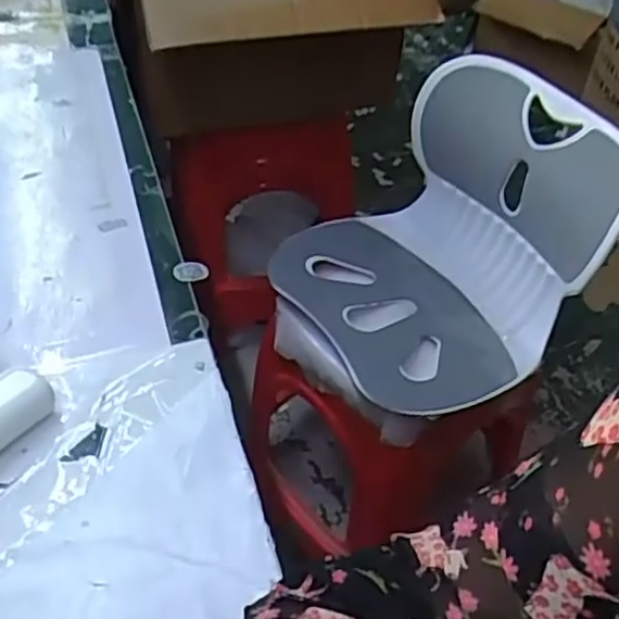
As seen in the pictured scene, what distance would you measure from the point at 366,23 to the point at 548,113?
9.64 inches

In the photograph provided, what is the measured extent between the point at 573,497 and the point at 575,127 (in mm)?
608

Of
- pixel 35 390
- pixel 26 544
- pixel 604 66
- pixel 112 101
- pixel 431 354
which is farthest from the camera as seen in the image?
pixel 604 66

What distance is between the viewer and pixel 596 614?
289 millimetres

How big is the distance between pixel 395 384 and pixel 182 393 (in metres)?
0.356

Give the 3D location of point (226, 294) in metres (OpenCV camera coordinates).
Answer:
(-0.153, -0.027, 1.347)

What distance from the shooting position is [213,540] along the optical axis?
0.413 meters

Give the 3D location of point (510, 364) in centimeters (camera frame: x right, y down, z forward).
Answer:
(23.4, 6.4, 84.0)

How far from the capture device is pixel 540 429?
4.449 ft

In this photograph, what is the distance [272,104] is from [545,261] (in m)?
0.428

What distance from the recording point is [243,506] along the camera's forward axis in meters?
0.430

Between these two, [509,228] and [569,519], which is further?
[509,228]

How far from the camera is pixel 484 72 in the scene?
848 mm

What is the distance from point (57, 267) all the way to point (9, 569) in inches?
9.75

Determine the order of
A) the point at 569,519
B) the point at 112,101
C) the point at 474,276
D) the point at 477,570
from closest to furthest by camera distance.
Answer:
the point at 569,519
the point at 477,570
the point at 112,101
the point at 474,276

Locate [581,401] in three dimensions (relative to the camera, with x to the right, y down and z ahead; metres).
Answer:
(0.532, 0.179, 1.411)

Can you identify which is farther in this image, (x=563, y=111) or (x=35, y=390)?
(x=563, y=111)

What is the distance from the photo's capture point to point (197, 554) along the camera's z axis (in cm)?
40.8

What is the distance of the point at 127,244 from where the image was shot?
23.41 inches

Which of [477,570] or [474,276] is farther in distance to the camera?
[474,276]

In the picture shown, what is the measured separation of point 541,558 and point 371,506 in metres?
0.671

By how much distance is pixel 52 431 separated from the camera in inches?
18.49

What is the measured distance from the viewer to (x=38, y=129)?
2.347ft
